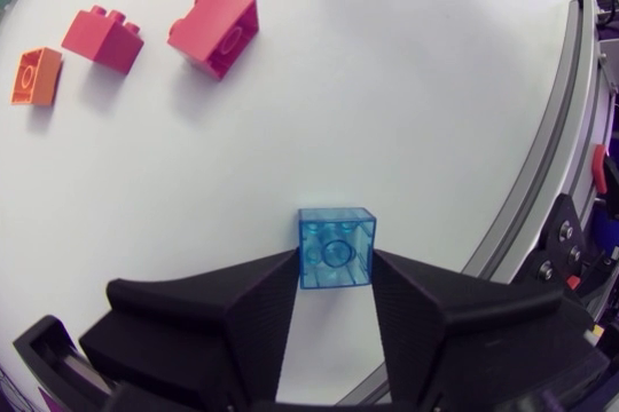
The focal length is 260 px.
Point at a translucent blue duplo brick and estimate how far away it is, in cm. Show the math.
Pixel: (336, 247)
Edges: (298, 248), (373, 248)
Span in the image = 373 - 298 = 75 px
Physical span ~ 3.1 cm
Depth = focal length * physical span / span in the image = 260 * 3.1 / 75 = 10.7 cm
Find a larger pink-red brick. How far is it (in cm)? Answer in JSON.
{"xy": [213, 32], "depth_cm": 7.2}
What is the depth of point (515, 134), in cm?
14.7
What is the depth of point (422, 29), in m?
0.120
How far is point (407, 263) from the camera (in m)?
0.078
